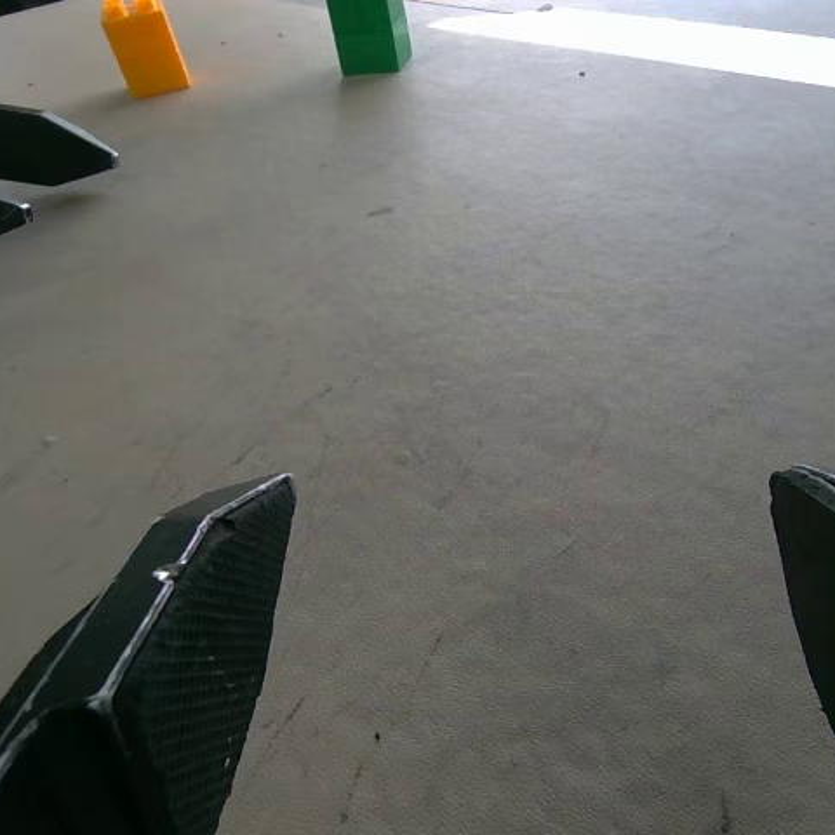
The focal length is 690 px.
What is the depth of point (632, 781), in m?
0.104
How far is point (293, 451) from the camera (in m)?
0.164
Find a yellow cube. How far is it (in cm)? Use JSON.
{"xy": [145, 44], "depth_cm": 35.5}
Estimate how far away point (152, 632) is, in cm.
6.2
